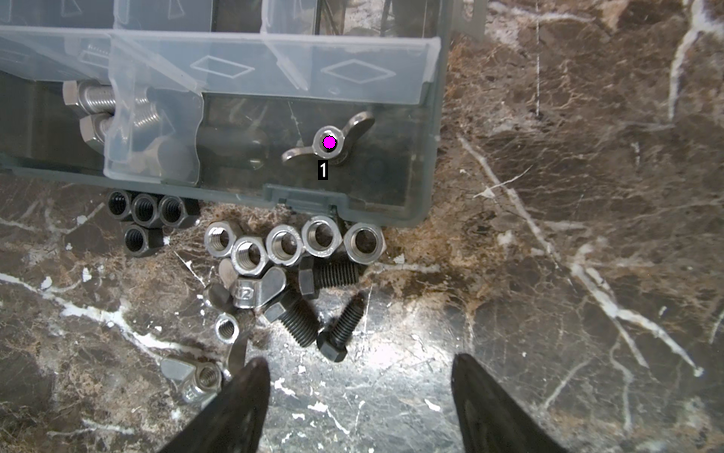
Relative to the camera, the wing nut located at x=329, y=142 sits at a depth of 15 centimeters.
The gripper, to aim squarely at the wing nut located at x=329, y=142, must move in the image up.
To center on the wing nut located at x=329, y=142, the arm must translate left.
